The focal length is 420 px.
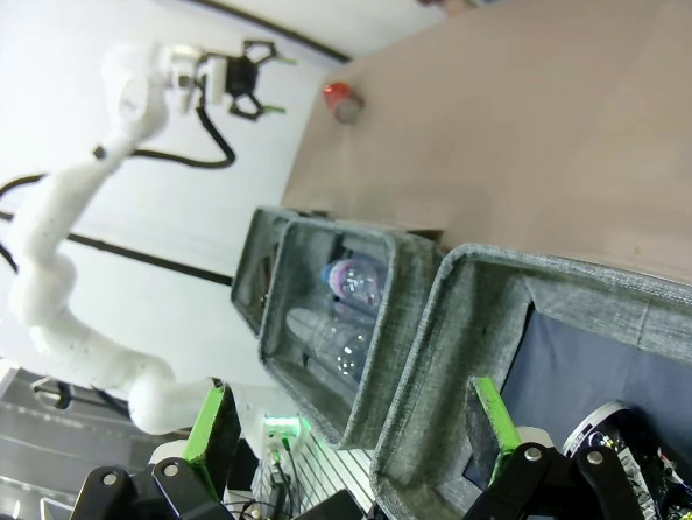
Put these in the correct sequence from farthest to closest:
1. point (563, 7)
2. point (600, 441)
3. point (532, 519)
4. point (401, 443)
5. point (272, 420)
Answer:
point (272, 420), point (563, 7), point (401, 443), point (532, 519), point (600, 441)

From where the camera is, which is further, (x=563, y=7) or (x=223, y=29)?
(x=223, y=29)

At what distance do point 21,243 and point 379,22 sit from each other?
144.3 cm

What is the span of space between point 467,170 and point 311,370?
36.1cm

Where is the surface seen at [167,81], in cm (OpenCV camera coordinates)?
(-30.3, -30.7, 64.0)

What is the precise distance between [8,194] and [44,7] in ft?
2.292

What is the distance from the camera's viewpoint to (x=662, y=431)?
202mm

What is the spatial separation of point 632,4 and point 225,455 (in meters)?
0.457

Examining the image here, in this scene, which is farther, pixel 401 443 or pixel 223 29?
pixel 223 29

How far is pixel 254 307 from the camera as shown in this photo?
0.918 metres

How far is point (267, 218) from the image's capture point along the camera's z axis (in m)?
0.915

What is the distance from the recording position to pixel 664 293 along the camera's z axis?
173 millimetres

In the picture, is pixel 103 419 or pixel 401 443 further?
pixel 103 419

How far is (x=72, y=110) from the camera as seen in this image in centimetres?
117.7

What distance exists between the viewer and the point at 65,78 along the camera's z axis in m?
1.154

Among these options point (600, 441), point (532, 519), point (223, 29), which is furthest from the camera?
point (223, 29)

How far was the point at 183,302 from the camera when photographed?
4.679ft

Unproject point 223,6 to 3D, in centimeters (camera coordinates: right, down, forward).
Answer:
(-48.4, -101.5, 144.4)

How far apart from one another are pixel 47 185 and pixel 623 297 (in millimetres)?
808

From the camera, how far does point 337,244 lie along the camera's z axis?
2.084ft

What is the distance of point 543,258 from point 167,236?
1.320m

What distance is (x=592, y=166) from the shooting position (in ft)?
1.022

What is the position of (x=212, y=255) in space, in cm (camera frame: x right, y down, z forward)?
(-45.7, -1.5, 141.4)
